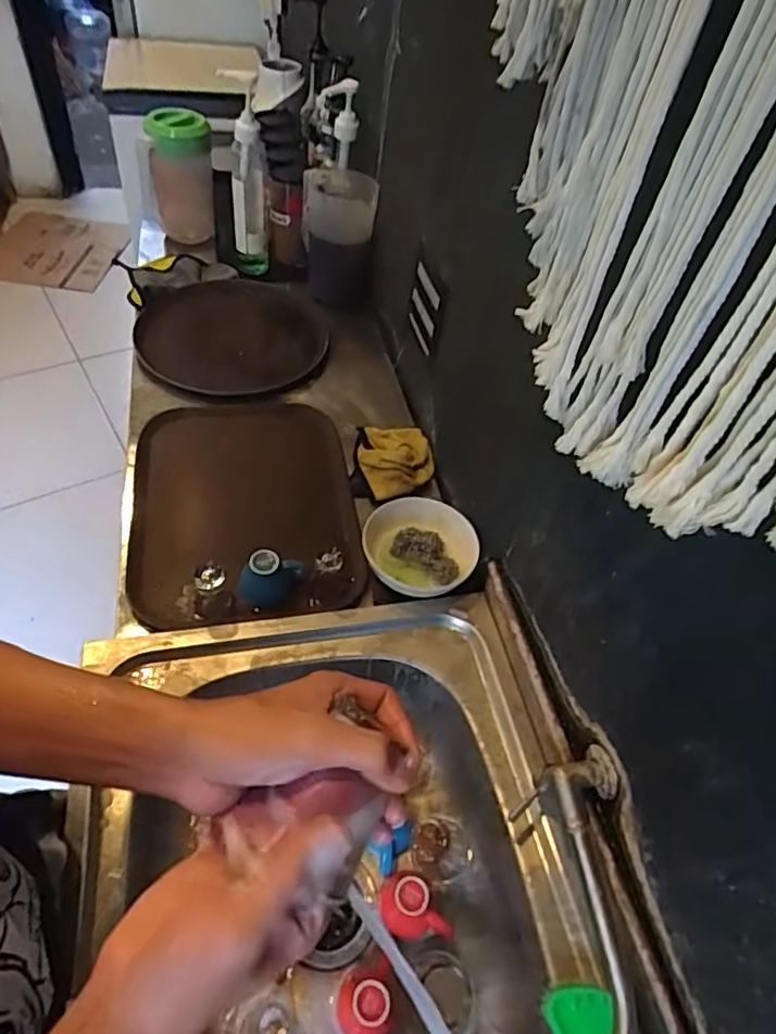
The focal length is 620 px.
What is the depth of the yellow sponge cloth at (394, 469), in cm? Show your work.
Opposite edges: (356, 463), (434, 463)
True size ≈ 12.1 cm
Size in the image = 434 - 356 = 78 px
Distance = focal length × true size / size in the image = 620 × 12.1 / 78 = 96.2 cm
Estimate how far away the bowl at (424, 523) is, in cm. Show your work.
Opposite edges: (362, 548), (480, 548)
True size ≈ 15.6 cm
Size in the image = 480 - 362 = 118 px
Distance = focal length × true size / size in the image = 620 × 15.6 / 118 = 82.0 cm
